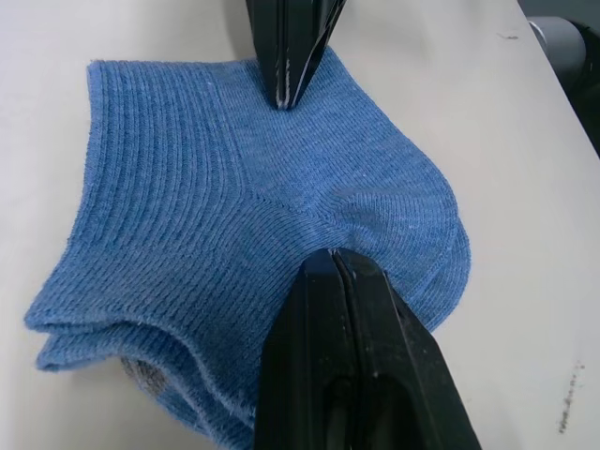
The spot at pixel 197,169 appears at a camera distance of 98 mm.
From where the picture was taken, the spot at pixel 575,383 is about 100 mm away.
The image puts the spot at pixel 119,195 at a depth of 89 mm.
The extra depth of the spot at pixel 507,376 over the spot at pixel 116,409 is 23 mm.
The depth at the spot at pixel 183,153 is 100 mm.
